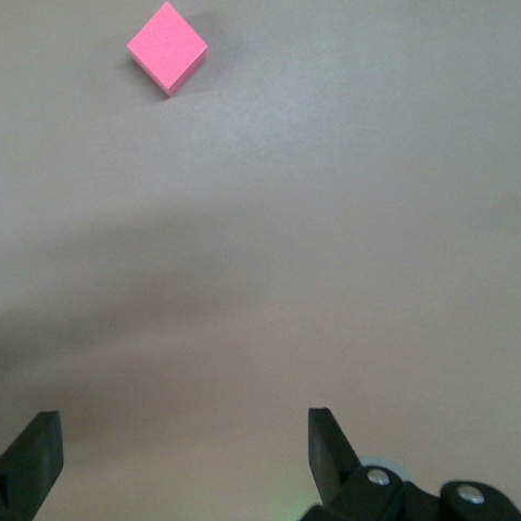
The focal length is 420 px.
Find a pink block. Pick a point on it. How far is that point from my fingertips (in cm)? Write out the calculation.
Where the fingertips would meet: pixel (186, 415), depth: about 16.4 cm
Pink block: pixel (166, 48), depth: about 42.3 cm
Forward = object depth - fingertip depth = 42.3 - 16.4 = 25.9 cm
Right of the fingertips: about -3.7 cm
Down from the fingertips: about -27.6 cm
Distance = sqrt(forward^2 + right^2 + down^2) = sqrt(25.9^2 + (-3.7)^2 + (-27.6)^2) = 38.0 cm
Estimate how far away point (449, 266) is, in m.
0.550
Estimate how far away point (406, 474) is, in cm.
59.5
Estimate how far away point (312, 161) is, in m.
0.513
